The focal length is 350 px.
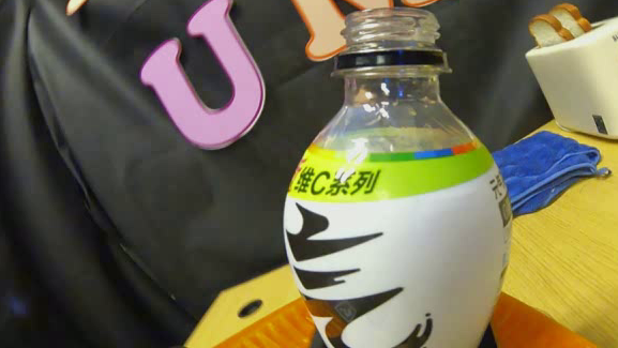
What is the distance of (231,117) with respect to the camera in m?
0.733

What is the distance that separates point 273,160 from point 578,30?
0.636 meters

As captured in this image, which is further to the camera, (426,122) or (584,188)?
(584,188)

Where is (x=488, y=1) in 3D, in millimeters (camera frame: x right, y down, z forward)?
(341, -396, 537)

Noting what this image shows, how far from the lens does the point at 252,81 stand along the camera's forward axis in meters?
0.690

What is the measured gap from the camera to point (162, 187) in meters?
0.776

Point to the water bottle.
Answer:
[396,252]

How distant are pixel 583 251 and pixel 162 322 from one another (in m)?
0.867

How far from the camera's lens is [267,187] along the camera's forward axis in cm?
76.2

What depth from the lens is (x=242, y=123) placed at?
2.398 feet

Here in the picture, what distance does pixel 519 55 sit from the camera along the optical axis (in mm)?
558

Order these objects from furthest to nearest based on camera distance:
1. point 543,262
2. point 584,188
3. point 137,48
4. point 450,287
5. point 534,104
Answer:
1. point 137,48
2. point 534,104
3. point 584,188
4. point 543,262
5. point 450,287

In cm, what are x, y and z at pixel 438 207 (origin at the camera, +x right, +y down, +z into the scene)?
(2.6, 0.8, 6.6)

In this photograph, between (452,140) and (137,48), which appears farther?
(137,48)

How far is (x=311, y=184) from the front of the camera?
8.1 cm

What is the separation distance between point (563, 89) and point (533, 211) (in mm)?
245

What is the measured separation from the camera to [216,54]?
2.255 feet

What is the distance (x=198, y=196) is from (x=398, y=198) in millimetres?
782
